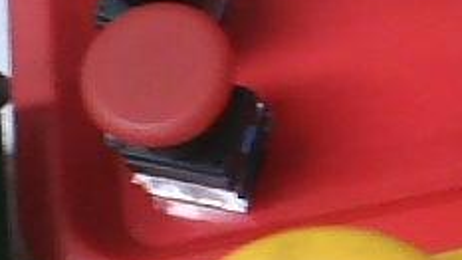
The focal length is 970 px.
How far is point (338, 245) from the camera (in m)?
0.102
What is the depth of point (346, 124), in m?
0.313
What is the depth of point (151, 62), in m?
0.245
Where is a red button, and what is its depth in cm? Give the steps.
Location: (157, 86)
Endpoints: (82, 74), (231, 74)
Size in pixels = 231 - 82 = 149 px
Actual size: about 3.7 cm
Depth = focal length * actual size / size in pixels = 970 * 3.7 / 149 = 24.1 cm
